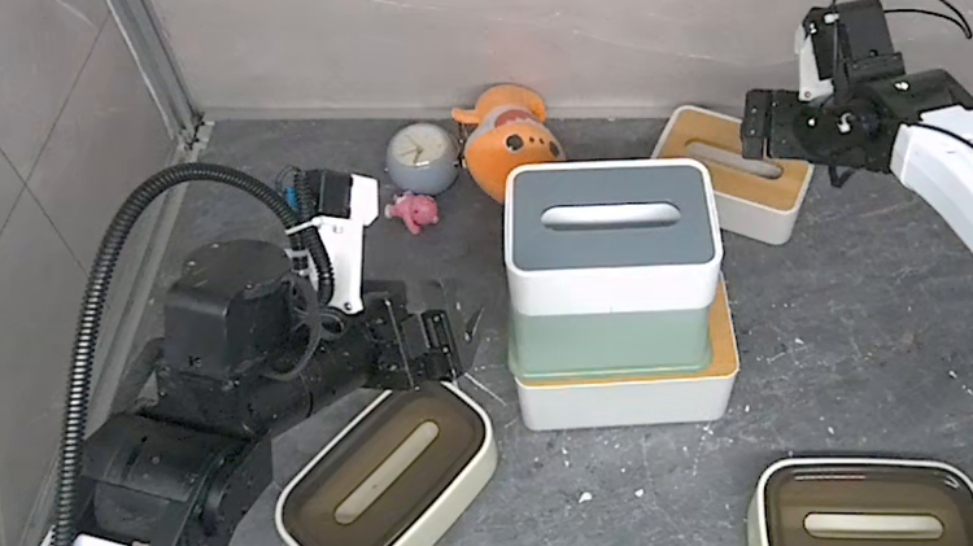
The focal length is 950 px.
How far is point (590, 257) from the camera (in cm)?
77.6
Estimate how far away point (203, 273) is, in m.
0.50
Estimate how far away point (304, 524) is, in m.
0.83
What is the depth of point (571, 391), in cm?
90.7
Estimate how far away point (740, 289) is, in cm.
106.6
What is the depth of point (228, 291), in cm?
48.8
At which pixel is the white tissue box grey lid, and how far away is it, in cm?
(616, 232), 79.9 cm
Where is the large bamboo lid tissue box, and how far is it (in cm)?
(633, 398), 91.3 cm
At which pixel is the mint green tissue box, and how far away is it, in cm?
(548, 344), 86.0 cm
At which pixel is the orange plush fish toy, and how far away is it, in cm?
(506, 129), 108.2 cm
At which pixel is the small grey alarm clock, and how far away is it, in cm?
(422, 156), 113.3 cm
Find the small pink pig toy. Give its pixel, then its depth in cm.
(418, 212), 110.1 cm
